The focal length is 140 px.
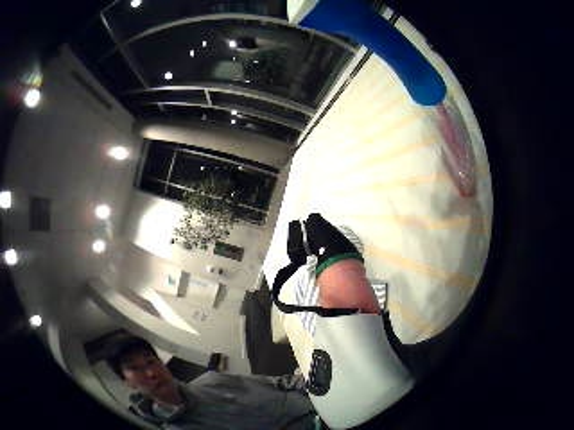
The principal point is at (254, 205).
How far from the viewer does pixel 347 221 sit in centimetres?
29.1

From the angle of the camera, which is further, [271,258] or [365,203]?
[271,258]

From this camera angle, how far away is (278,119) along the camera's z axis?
2167 mm

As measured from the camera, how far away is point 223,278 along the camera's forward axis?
2906 mm

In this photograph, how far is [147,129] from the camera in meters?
2.160

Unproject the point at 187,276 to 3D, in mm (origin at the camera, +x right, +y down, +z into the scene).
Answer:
(-1653, 1770, 2964)

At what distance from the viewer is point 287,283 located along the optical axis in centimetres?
48.4

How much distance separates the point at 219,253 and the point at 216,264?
0.269 meters

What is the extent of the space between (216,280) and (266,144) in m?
3.074

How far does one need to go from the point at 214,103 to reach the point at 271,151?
1.345 metres

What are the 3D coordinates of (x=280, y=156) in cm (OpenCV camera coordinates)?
(47.6, -89.1, 243.5)

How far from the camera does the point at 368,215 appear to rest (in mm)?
225

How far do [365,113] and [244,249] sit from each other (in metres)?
3.119

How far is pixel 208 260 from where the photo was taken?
114.34 inches

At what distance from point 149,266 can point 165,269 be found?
47.7cm

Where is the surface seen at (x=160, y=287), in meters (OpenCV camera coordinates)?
(-2.398, 2.109, 2.753)

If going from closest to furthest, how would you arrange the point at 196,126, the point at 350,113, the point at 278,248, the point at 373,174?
the point at 373,174
the point at 350,113
the point at 278,248
the point at 196,126

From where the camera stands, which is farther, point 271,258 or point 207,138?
point 207,138

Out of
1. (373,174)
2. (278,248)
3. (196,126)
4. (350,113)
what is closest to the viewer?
(373,174)

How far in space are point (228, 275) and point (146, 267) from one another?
2.194 m

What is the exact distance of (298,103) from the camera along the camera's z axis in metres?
1.758

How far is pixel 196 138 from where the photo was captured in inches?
90.57

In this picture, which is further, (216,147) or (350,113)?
(216,147)
